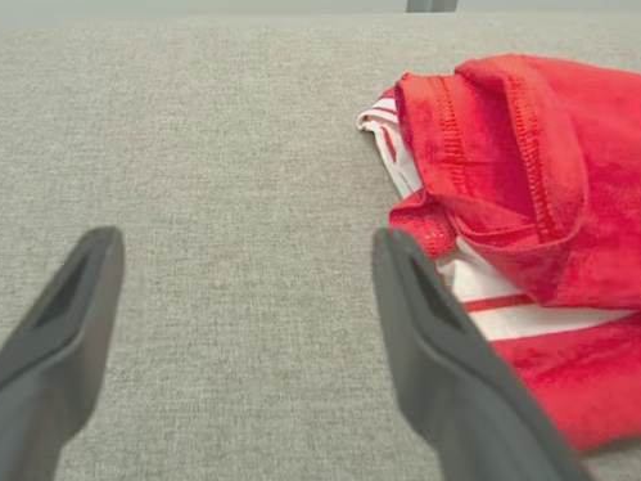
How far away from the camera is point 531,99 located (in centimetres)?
22.7

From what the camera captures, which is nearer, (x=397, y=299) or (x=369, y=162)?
(x=397, y=299)

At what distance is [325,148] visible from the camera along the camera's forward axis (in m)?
0.301

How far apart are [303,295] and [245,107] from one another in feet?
0.448

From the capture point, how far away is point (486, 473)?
0.254ft

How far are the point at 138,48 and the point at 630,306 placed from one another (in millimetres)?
316

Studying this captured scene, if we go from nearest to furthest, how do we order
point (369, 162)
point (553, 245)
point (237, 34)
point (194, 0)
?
point (553, 245), point (369, 162), point (237, 34), point (194, 0)

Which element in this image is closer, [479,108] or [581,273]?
[581,273]

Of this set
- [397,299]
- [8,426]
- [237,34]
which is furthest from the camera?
[237,34]

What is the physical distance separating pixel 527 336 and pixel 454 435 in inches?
5.30

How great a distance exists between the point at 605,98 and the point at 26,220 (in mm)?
238

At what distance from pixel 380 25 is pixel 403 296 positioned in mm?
379

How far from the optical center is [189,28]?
42.3cm

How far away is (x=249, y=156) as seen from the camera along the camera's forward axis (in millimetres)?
293

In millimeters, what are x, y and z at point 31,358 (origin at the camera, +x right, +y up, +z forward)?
(-35, -15, 74)

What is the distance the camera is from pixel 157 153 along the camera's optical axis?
29.2 cm

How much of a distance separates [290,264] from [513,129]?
0.092 meters

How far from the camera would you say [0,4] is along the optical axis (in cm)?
71.2

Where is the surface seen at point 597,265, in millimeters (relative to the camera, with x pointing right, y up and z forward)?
(87, -8, 212)

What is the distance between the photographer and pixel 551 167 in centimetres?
20.8

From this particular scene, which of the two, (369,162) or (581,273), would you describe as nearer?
(581,273)

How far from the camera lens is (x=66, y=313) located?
0.083m

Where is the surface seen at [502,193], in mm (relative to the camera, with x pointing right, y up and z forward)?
(63, 17, 228)
